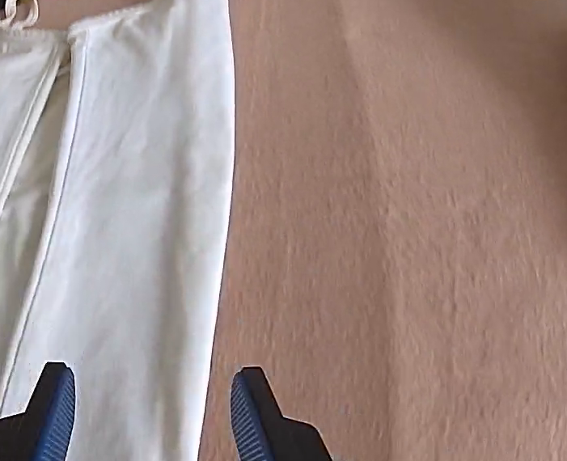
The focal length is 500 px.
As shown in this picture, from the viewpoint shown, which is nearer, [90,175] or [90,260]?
[90,260]

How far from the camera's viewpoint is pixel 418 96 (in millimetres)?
269

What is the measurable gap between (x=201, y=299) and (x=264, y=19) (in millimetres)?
205

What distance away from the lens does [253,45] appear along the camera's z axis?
0.990 feet

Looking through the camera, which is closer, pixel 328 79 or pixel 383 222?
pixel 383 222

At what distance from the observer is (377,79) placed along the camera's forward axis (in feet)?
0.91

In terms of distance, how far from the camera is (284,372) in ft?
0.64

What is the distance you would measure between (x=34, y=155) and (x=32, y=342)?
0.12m

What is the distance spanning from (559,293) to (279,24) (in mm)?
232

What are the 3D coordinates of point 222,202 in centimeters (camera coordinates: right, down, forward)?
(-2.8, -1.3, 23.1)

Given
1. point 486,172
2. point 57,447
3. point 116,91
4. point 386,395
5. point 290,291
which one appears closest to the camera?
point 57,447

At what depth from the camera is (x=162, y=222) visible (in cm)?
22.8

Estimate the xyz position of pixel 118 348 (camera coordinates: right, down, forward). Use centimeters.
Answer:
(-6.8, 5.0, 19.6)

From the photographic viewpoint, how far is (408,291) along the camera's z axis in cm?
20.9

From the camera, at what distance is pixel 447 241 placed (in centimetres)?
22.1

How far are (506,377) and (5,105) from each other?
32.3cm

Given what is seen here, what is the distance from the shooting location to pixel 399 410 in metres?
0.18

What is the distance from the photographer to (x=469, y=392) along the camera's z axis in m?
0.18

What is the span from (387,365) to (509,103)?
0.17m

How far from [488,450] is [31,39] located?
1.213 ft

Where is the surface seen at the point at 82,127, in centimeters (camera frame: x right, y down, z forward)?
(-11.3, -6.1, 26.7)

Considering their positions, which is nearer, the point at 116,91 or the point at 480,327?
the point at 480,327

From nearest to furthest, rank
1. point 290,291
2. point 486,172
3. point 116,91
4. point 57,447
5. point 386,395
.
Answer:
1. point 57,447
2. point 386,395
3. point 290,291
4. point 486,172
5. point 116,91
